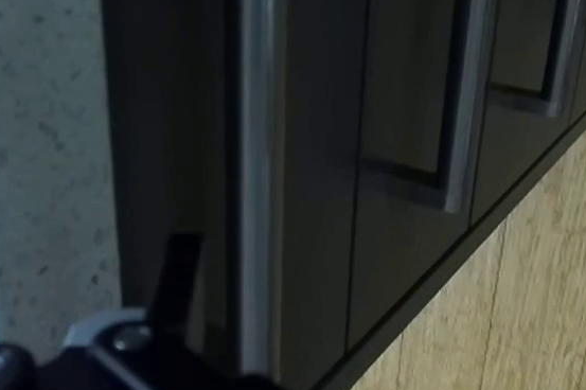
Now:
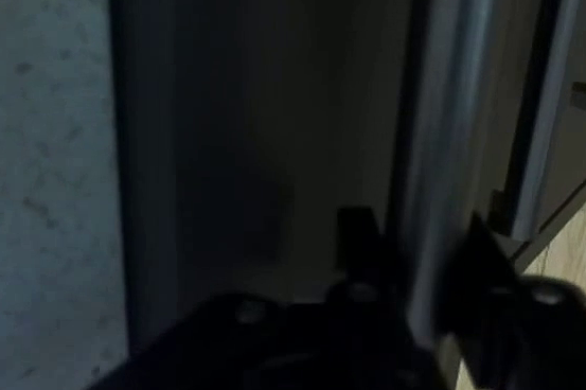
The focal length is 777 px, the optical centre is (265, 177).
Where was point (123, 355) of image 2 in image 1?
[114, 269]
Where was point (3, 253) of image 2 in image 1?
[24, 165]
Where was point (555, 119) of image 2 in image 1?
[474, 103]
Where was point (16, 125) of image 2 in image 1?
[33, 63]
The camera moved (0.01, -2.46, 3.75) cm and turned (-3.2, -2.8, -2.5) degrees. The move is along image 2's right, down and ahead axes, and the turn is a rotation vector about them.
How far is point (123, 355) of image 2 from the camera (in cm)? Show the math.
Same point in image 1: (114, 269)
Lens distortion: small
Without the rotation = (114, 269) rotated by (3.2, 2.8, 2.5) degrees = (151, 219)
Parallax in y = 219 − 355 = -136 px
Pixels from centre = 219 − 177 = 42 px
Depth = (focal length × move down − pixels from centre × move ahead) ÷ parallax = (777 × (-2.46) − 42 × 3.75) ÷ (-136) = (-1911.42 − 157.5) ÷ (-136) = -2068.92 ÷ (-136) = 15.2 cm
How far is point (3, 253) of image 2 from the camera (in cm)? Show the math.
Same point in image 1: (24, 165)
Lens distortion: small
Without the rotation = (24, 165) rotated by (3.2, 2.8, 2.5) degrees = (66, 112)
Parallax in y = 112 − 253 = -141 px
Pixels from centre = 112 − 177 = -65 px
Depth = (focal length × move down − pixels from centre × move ahead) ÷ parallax = (777 × (-2.46) − (-65) × 3.75) ÷ (-141) = (-1911.42 − (-243.75)) ÷ (-141) = -1667.67 ÷ (-141) = 11.8 cm
